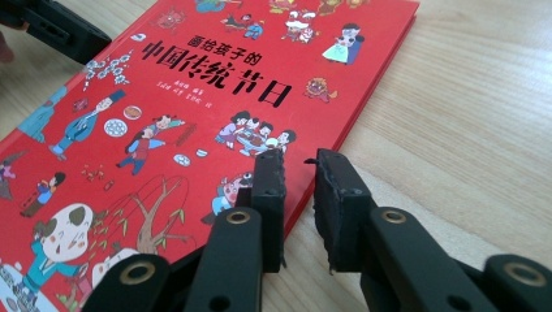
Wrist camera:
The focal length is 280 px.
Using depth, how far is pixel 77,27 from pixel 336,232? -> approximately 206 mm
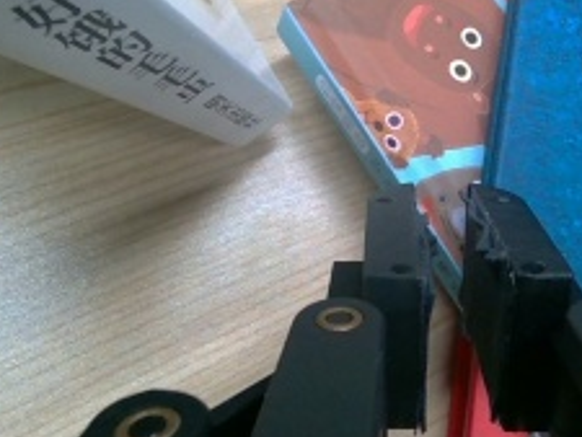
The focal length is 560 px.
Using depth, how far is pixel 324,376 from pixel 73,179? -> approximately 85 mm
